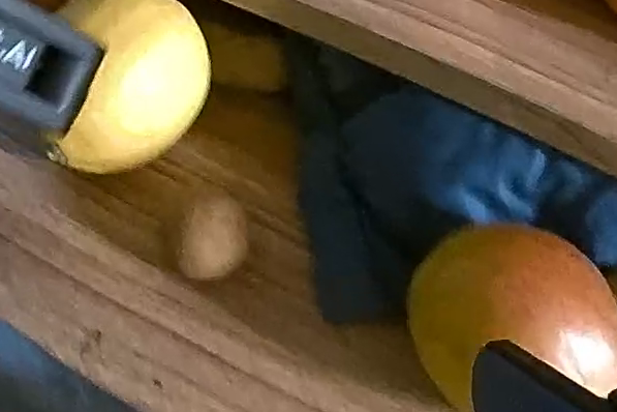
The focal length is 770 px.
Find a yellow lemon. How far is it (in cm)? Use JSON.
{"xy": [141, 80], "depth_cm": 21.9}
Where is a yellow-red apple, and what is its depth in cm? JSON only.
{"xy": [519, 306], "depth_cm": 17.0}
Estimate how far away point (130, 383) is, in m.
0.198
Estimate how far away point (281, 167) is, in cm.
25.0
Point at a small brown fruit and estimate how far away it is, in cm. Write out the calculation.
Location: (212, 236)
Opposite edges: (181, 276), (239, 201)
Size in the image = √((239 - 181)² + (276 - 201)²) = 95 px
Real size ≈ 2.6 cm
Distance from the camera = focal length × real size / size in the image = 770 × 2.6 / 95 = 21.1 cm
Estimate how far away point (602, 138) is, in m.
0.179
